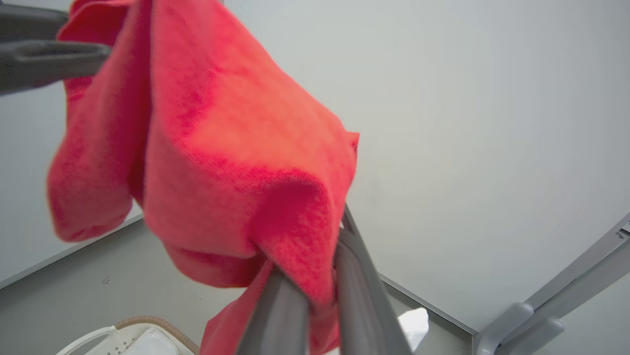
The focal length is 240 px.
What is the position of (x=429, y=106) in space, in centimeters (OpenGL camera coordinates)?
(22.7, 13.8, -47.4)

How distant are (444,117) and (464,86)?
0.208ft

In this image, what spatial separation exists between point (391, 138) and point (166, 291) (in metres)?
0.661

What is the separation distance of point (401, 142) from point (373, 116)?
83mm

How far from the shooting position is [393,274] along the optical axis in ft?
2.202

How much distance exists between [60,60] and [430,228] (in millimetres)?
635

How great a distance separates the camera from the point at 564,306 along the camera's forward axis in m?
0.480

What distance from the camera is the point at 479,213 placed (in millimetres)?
502

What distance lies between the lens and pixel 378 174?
0.582 metres

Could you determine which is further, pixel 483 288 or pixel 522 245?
pixel 483 288

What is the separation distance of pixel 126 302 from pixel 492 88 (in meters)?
0.893

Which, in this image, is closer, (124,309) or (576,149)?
(576,149)

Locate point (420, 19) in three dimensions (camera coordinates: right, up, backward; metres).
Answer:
(0.188, 0.280, -0.421)

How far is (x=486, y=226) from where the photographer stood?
19.90 inches

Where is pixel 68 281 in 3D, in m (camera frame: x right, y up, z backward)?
(-0.596, -0.254, -0.553)

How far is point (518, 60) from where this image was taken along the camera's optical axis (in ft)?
1.252

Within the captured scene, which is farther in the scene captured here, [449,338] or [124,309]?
[449,338]

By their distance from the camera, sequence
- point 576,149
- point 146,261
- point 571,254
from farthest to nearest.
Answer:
point 146,261, point 571,254, point 576,149

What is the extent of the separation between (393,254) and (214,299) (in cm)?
48.0

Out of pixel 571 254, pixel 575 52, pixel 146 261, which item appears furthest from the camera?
pixel 146 261

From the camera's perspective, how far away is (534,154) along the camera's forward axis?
1.380 ft

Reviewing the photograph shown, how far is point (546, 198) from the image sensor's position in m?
0.436

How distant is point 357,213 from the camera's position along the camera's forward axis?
0.652 m
